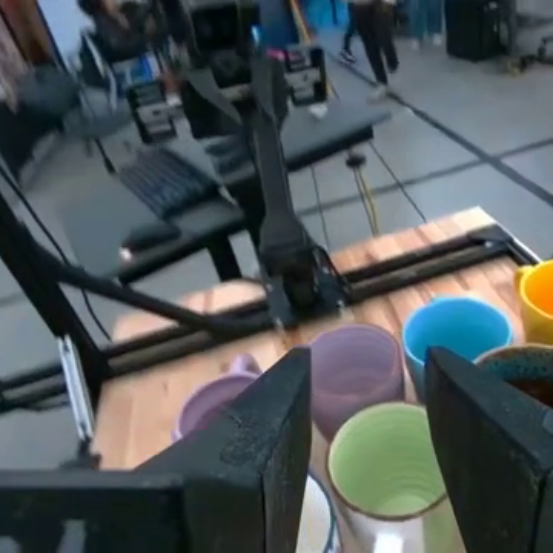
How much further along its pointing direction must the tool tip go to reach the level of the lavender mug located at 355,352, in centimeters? Approximately 29.4 cm
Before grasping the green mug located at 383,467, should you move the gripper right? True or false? True
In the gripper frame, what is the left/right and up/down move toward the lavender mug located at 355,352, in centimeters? 1.5 cm right / 16.0 cm down
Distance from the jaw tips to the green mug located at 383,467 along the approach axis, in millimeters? Approximately 190 mm
